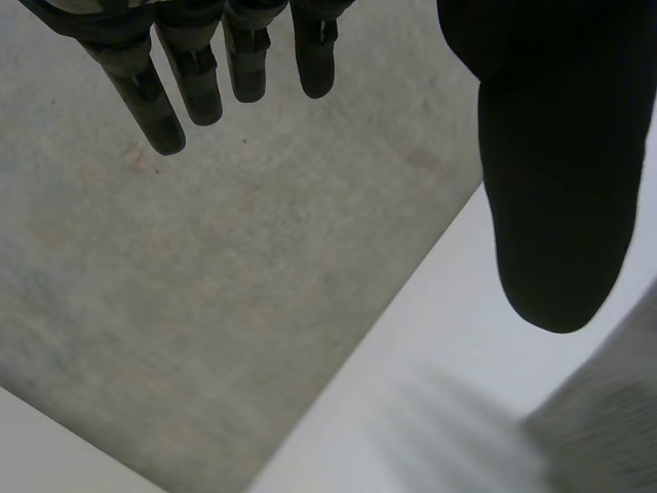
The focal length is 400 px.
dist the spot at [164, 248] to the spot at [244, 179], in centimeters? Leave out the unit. 14.3
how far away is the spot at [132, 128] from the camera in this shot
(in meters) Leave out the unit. 0.527
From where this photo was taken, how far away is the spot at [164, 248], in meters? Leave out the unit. 0.539
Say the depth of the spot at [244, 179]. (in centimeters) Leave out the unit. 56.4
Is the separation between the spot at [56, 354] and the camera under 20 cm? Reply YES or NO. NO
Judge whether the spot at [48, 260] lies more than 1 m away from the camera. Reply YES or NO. NO
